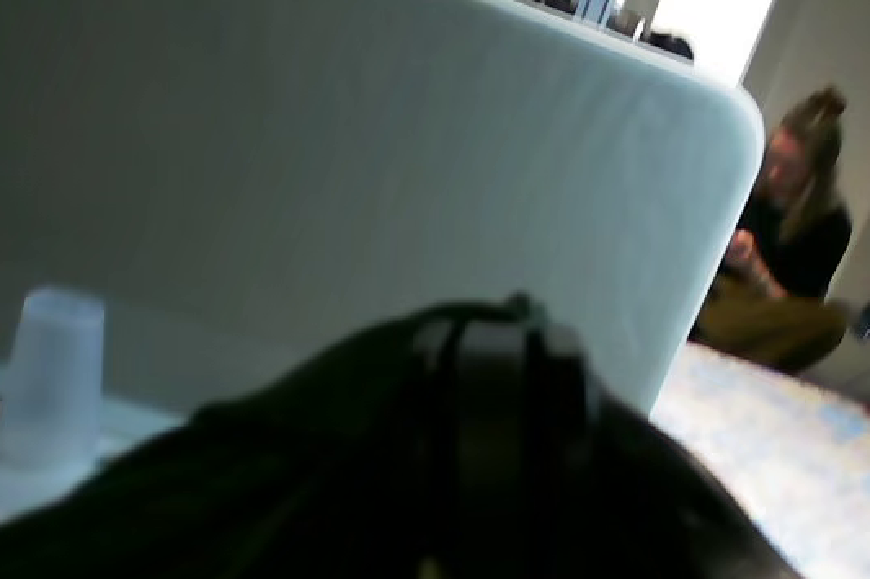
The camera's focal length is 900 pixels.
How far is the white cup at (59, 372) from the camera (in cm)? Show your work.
Physical size ≈ 14.4 cm
Edge pixels: (37, 467), (79, 292)
Apparent size = √((79 − 37)² + (467 − 292)²) = 180 px
Distance = focal length × physical size / apparent size = 900 × 14.4 / 180 = 72.0 cm
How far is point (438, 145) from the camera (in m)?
0.755
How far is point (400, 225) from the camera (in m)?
0.785
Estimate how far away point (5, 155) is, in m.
0.757
